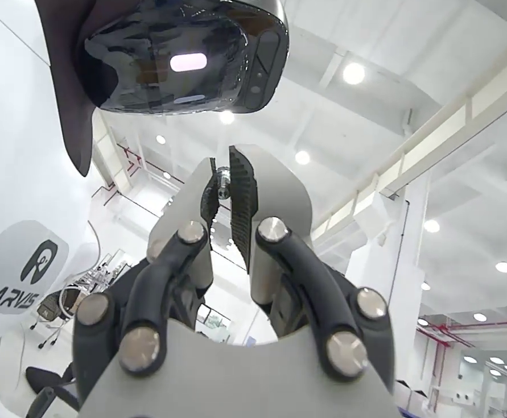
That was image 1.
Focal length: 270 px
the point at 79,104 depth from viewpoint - 0.23 m
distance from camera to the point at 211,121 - 5.56 m
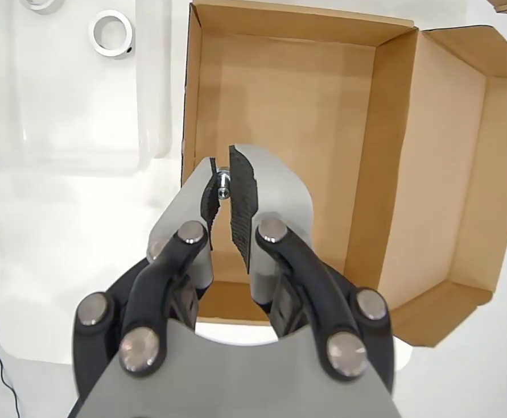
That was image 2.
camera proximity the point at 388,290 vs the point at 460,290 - the point at 388,290
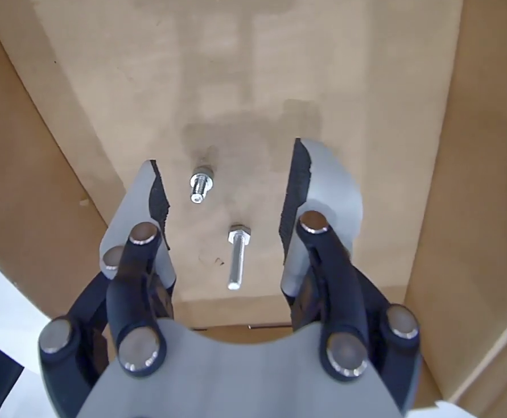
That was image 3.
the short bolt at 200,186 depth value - 0.15 m
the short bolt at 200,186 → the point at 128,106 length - 0.06 m
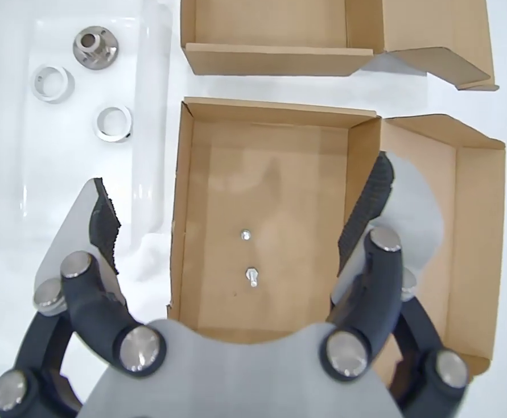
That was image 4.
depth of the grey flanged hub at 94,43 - 0.31 m
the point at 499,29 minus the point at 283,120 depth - 0.08 m
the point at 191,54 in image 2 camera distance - 0.24 m
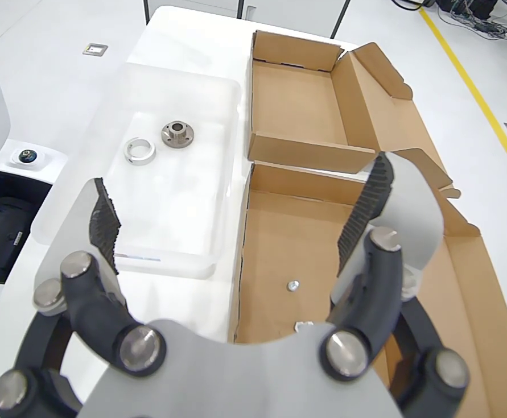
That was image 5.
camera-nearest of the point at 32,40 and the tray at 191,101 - the tray at 191,101
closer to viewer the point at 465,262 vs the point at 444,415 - the point at 444,415
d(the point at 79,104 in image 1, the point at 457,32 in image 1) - 3.79 m
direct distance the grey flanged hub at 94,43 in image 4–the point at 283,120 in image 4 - 0.26 m
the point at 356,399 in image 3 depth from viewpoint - 0.06 m
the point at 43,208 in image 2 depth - 0.33 m
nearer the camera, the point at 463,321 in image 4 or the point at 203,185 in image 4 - the point at 203,185 in image 4
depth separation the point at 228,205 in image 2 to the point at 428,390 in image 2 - 1.10 m
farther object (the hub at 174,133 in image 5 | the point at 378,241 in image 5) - the hub at 174,133 in image 5
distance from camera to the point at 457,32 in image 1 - 2.60 m
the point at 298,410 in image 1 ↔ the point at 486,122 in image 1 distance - 3.74 m
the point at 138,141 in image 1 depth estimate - 7.10 m
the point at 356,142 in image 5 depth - 0.51 m
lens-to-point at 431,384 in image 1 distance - 7.17 m
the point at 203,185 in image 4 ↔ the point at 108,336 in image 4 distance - 0.28 m
